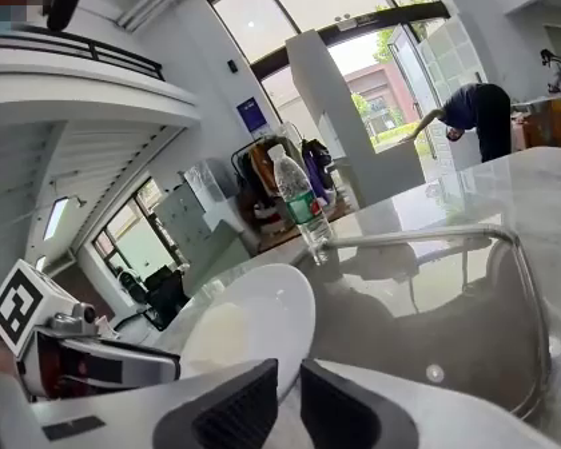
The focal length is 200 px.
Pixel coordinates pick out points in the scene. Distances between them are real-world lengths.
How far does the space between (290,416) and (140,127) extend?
376.2 cm

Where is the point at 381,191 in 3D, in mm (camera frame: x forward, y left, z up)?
(1627, -857, 300)

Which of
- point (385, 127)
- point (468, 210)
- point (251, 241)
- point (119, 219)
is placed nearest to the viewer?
point (468, 210)

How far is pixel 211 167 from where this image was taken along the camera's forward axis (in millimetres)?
2969

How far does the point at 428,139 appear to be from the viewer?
3.081 metres

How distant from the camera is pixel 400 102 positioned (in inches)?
125.23

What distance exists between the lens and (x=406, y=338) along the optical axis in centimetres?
14.7

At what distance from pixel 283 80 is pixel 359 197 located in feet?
8.395

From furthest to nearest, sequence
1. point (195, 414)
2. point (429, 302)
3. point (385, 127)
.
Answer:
point (385, 127)
point (429, 302)
point (195, 414)

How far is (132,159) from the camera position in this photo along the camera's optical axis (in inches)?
133.47

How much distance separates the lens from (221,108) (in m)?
3.004

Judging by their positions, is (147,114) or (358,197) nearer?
(358,197)

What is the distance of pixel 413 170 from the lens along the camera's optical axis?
153.5cm

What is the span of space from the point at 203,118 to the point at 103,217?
3.481 metres

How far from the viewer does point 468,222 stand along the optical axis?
24.6 centimetres

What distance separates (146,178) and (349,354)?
4.643 meters

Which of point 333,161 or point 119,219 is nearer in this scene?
point 333,161

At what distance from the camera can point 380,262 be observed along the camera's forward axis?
27.8cm

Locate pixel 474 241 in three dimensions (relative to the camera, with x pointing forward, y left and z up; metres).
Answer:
(0.205, -0.260, -0.012)

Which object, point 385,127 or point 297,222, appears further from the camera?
point 385,127

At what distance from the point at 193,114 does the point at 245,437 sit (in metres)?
3.700

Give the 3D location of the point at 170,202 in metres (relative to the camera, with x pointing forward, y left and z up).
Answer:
(3.127, 1.803, 0.402)

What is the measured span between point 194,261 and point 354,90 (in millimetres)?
4129
